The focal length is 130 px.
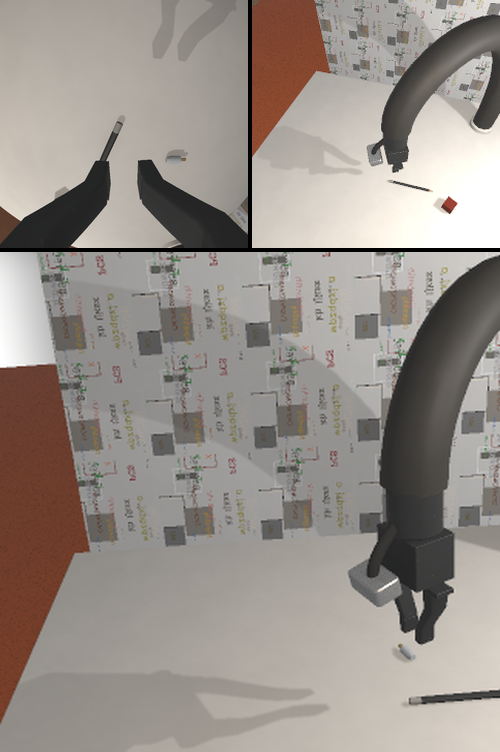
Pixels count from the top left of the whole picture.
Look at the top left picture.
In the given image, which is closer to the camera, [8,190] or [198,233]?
[198,233]

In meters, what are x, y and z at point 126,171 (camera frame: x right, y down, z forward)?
(0.004, 0.075, 0.197)

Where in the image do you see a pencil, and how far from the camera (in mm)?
(111, 141), 174 mm

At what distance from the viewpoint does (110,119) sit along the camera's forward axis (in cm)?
17.6

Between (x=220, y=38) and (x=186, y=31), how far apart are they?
0.069 m

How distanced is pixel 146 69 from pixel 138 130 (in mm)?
82

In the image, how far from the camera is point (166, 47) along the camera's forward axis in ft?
0.495

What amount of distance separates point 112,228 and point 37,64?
0.359 m

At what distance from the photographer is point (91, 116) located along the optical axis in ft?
0.571

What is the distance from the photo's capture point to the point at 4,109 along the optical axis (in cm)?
16.8

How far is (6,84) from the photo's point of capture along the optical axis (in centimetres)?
15.7

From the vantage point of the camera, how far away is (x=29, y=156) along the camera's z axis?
0.190 metres

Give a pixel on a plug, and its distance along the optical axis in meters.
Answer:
(174, 159), 0.180 meters

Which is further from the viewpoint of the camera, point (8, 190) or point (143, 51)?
point (8, 190)

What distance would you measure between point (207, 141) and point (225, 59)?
14.1cm

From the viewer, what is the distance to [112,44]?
0.150 m

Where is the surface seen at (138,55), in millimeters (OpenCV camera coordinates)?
(19, -88, 154)

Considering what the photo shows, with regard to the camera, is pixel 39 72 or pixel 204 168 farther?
pixel 204 168

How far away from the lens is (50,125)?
6.95 inches
